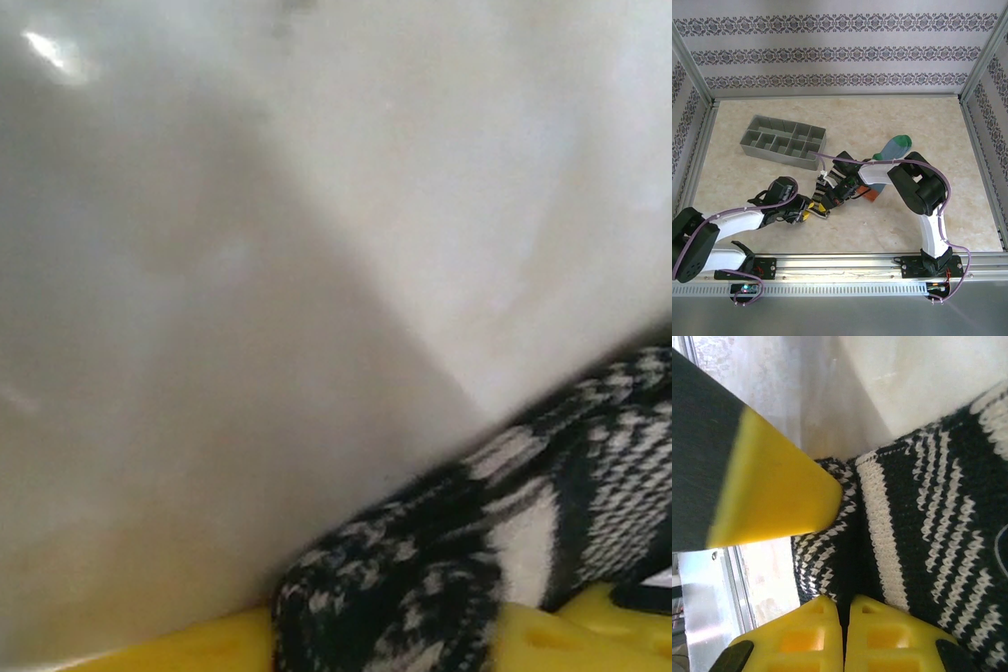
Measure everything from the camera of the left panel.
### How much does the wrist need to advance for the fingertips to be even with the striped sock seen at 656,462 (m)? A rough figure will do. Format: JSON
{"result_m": 0.02}

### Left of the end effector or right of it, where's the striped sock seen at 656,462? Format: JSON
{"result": "right"}

